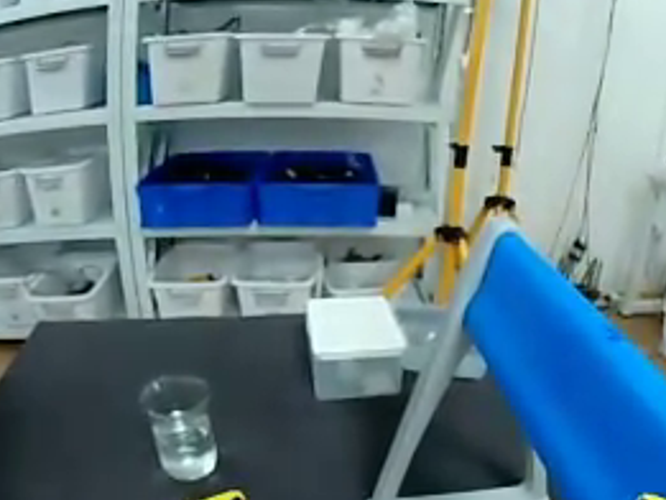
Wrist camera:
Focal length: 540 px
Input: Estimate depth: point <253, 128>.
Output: 232.3 cm
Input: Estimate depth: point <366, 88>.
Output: 172.9 cm
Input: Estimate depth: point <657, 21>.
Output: 217.9 cm
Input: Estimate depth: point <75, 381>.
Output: 62.0 cm
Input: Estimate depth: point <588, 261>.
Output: 257.3 cm
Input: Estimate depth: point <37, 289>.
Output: 190.6 cm
